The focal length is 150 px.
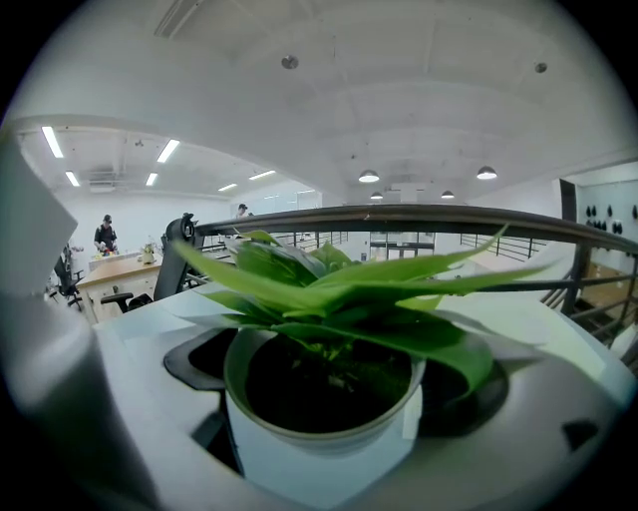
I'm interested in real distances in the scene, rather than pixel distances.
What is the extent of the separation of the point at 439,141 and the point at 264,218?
197.47 inches

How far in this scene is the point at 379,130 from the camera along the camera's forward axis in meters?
3.018

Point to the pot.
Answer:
(321, 441)

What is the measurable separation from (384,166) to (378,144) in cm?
113.6

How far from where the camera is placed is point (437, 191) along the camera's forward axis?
481.8 centimetres

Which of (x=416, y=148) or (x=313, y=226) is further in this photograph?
(x=416, y=148)

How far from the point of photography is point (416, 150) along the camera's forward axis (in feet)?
11.541

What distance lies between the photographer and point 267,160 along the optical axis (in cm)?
248.8

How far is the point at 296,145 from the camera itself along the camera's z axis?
9.823ft

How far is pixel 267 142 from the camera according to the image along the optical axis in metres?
2.336

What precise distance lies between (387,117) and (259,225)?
155.18 inches

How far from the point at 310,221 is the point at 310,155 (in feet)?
12.858

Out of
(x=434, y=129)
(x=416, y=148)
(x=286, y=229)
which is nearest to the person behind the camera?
(x=286, y=229)

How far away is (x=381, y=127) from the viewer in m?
2.911

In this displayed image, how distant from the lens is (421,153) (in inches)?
141.43

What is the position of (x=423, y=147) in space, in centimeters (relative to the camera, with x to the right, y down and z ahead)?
(287.3, -299.3, 332.2)

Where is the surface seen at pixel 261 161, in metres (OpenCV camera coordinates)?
(-1.123, -1.657, 2.405)

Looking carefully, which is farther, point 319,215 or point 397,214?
point 319,215
